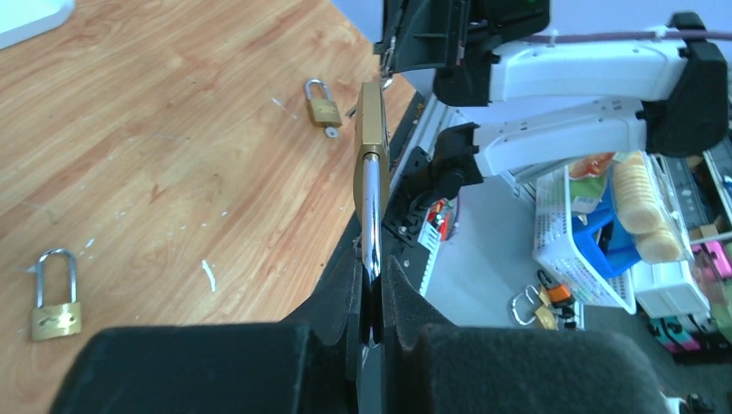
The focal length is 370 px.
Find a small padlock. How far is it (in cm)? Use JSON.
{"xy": [54, 319], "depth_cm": 28.8}
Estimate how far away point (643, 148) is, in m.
0.42
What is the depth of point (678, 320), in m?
3.30
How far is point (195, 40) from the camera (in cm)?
47.7
